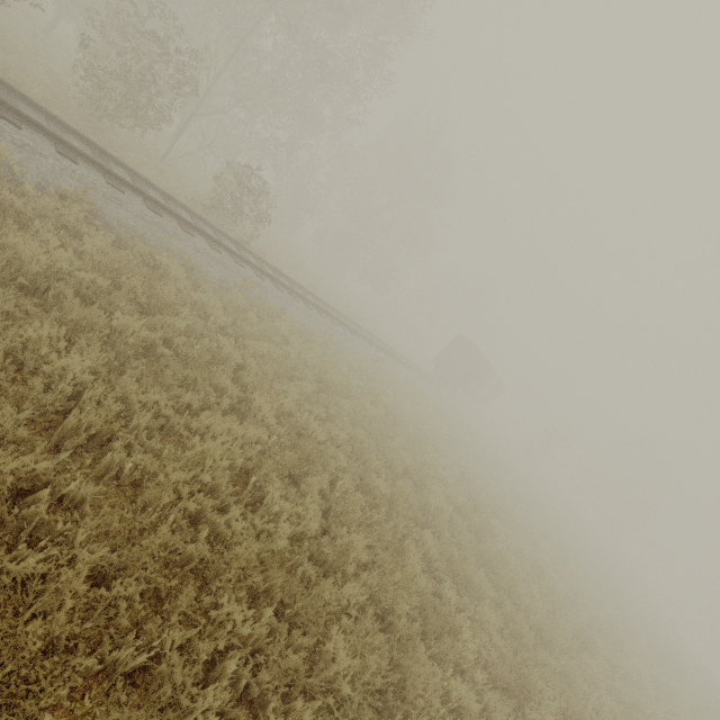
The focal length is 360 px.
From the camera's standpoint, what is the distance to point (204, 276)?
9688mm

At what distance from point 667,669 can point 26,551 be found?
78.1ft

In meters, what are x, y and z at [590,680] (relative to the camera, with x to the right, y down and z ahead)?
(5.37, 7.47, 8.41)

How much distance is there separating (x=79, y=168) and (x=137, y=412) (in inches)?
269

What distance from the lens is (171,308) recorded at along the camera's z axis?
21.5 ft

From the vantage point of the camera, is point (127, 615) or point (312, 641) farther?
point (312, 641)

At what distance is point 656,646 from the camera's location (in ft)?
55.7

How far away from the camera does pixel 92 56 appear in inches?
468

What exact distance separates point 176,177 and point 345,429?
15433mm

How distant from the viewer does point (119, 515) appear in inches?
145

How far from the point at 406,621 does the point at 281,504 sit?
268 centimetres

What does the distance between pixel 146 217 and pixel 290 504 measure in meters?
8.14

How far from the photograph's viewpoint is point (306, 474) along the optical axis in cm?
657

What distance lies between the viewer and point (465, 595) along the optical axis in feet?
24.9

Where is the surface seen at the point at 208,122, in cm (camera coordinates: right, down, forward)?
(-1069, -1680, 2542)

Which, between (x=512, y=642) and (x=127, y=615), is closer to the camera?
(x=127, y=615)

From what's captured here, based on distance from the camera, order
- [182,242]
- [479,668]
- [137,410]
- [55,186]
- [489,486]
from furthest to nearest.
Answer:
[489,486] → [182,242] → [55,186] → [479,668] → [137,410]

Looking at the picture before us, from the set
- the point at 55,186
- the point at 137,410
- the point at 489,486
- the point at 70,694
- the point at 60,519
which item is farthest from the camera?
the point at 489,486

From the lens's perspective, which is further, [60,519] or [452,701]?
[452,701]

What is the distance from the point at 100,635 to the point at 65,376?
2679mm

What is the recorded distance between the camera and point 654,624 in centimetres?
2197
